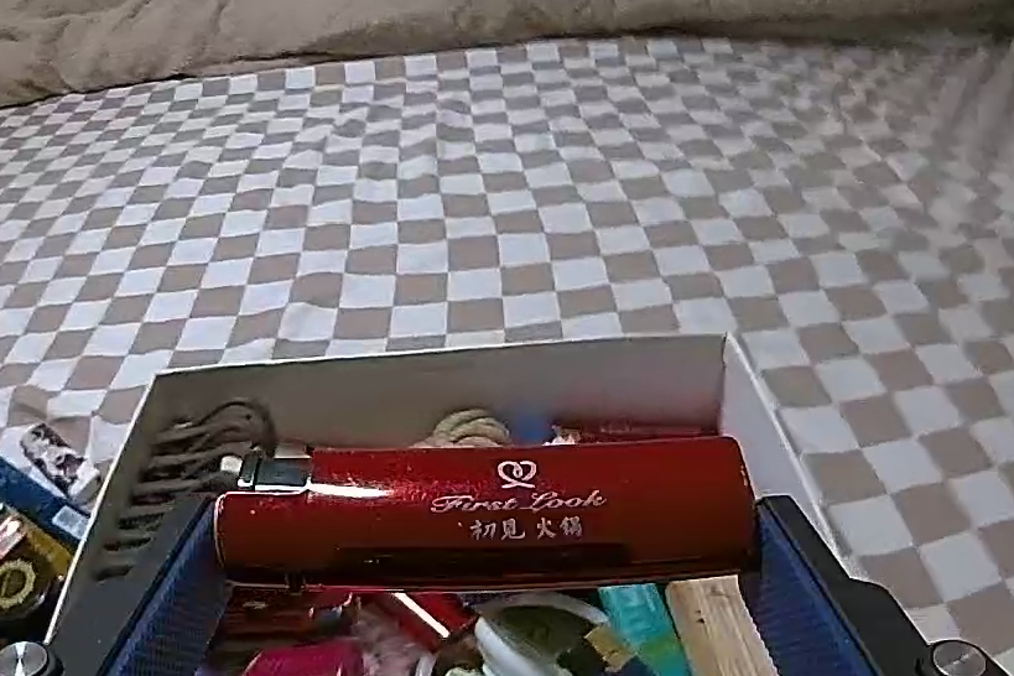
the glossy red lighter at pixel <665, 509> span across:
2.1 centimetres
